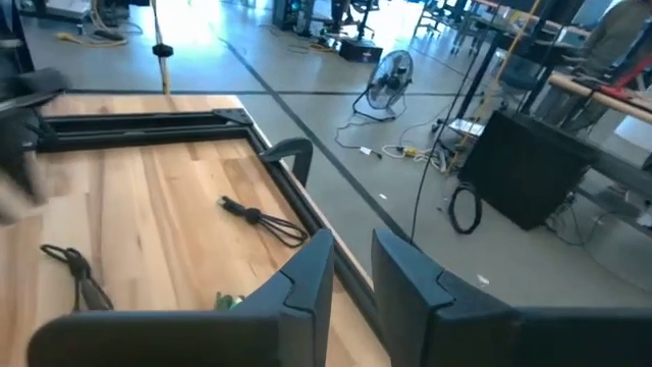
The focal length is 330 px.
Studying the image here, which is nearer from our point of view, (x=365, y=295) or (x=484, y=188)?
(x=365, y=295)

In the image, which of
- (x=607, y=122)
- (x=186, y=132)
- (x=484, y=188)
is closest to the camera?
(x=186, y=132)

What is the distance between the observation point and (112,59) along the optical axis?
2819mm

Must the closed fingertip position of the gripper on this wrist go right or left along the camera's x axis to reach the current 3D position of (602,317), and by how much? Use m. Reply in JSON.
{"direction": "right", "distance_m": 0.020}

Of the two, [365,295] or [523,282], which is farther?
[523,282]

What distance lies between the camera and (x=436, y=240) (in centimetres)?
185.0

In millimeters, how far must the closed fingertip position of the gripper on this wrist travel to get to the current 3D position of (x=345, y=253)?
324

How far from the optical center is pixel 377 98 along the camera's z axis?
3021mm

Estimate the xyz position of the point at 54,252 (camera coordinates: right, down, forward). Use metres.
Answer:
(-0.286, 0.071, 0.349)

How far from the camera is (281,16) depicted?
4.746m

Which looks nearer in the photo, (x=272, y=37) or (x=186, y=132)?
(x=186, y=132)

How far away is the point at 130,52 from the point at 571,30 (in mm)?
3486

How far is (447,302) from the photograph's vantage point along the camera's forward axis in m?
0.062

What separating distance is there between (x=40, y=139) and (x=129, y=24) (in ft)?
12.982

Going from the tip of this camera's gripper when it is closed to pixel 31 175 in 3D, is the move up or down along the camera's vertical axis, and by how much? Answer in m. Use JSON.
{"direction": "up", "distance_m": 0.027}

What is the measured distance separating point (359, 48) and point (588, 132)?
2712 millimetres

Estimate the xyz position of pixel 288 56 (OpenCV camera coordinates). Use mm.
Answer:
(-406, -1516, 3889)

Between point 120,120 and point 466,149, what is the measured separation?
2442 mm

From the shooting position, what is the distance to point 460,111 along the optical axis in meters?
2.917

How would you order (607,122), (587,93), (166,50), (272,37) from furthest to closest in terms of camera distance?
1. (272,37)
2. (607,122)
3. (587,93)
4. (166,50)

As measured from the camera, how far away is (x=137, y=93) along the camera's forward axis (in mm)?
2462

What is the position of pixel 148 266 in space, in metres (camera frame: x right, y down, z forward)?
(-0.192, 0.089, 0.362)

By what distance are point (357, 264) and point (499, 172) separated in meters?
2.066

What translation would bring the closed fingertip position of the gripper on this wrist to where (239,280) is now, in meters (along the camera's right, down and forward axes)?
(-0.105, 0.090, 0.267)

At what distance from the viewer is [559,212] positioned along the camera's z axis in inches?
93.40

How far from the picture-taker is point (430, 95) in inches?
152.10

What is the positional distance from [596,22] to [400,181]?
1.591m
